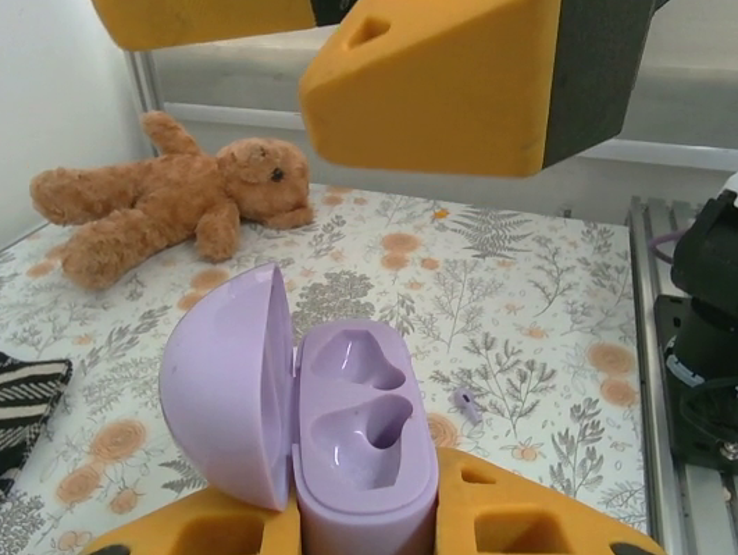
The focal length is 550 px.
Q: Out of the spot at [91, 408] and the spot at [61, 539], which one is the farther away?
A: spot at [91, 408]
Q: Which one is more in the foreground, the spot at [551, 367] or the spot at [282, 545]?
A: spot at [282, 545]
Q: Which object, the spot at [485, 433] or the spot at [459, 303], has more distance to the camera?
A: spot at [459, 303]
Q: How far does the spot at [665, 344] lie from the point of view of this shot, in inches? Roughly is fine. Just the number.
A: 19
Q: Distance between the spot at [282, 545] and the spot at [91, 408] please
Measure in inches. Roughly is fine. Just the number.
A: 17
